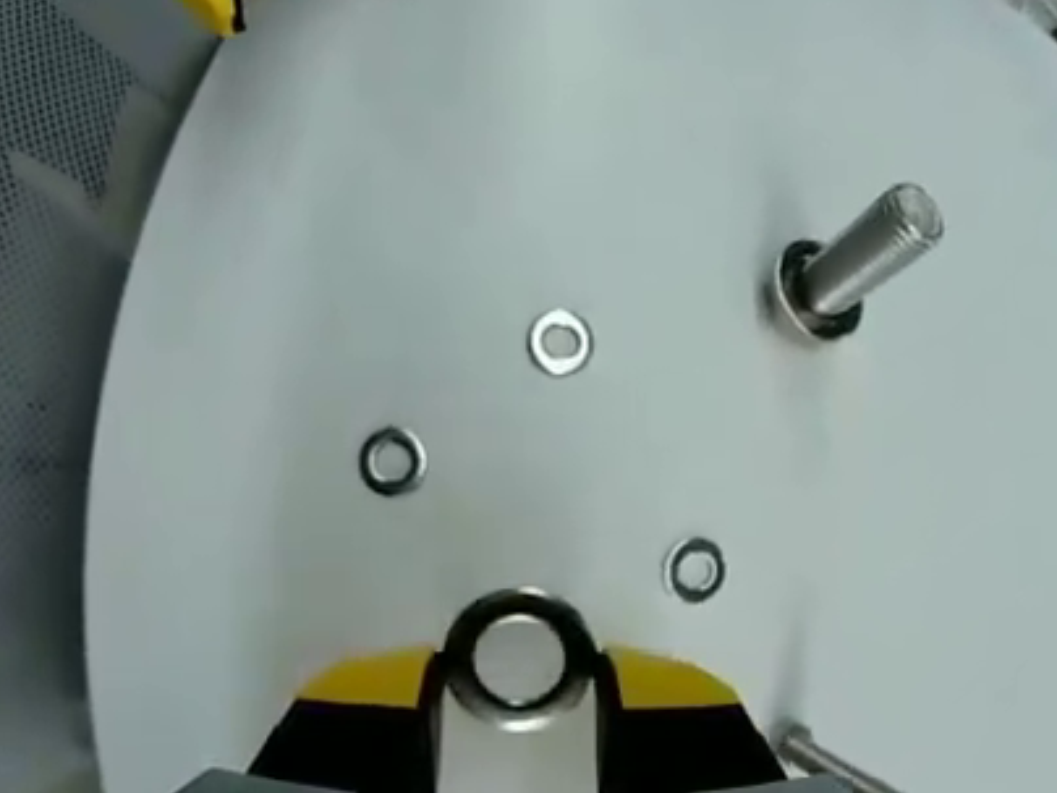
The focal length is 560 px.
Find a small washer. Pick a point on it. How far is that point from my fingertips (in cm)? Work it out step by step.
Where the fingertips would meet: at (512, 666), depth ≈ 12.5 cm
Small washer: at (391, 438), depth ≈ 15.7 cm
Forward = object depth - fingertip depth = 15.7 - 12.5 = 3.2 cm
Right of the fingertips ≈ -3.4 cm
Down from the fingertips ≈ -5.4 cm
Straight-line distance = sqrt(forward^2 + right^2 + down^2) = sqrt(3.2^2 + (-3.4)^2 + (-5.4)^2) = 7.1 cm
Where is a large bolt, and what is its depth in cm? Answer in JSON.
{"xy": [822, 281], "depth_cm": 14.4}
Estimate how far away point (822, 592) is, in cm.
14.9
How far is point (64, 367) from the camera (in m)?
0.17
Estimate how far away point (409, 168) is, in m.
0.18
